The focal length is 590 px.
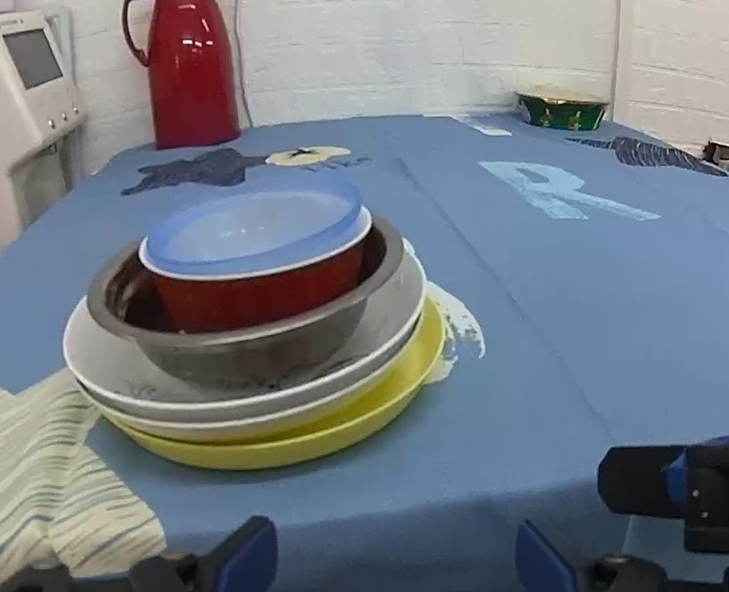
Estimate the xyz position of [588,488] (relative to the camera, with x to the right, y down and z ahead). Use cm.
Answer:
(8.9, 7.5, 21.5)

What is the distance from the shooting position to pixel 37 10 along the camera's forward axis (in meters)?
0.816

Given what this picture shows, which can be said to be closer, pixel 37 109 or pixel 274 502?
pixel 274 502

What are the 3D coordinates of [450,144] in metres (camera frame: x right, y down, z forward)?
(0.108, -0.199, 0.750)

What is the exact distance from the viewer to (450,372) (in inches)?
11.23

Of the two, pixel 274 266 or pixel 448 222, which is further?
pixel 448 222

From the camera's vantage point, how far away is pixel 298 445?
22.4 cm

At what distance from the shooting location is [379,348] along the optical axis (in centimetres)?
23.5

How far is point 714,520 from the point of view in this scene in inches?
3.36

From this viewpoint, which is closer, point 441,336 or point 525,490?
point 525,490

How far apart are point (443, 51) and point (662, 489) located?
0.952 m

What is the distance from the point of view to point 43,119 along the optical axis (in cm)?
72.8

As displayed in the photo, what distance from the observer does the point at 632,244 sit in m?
0.433

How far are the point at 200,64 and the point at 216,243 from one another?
662 mm

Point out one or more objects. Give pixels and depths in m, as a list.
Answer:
- bench (550, 350): 0.299 m

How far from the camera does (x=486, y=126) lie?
0.894 metres

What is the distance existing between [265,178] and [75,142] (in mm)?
521

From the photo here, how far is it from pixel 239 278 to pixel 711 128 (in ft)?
3.872
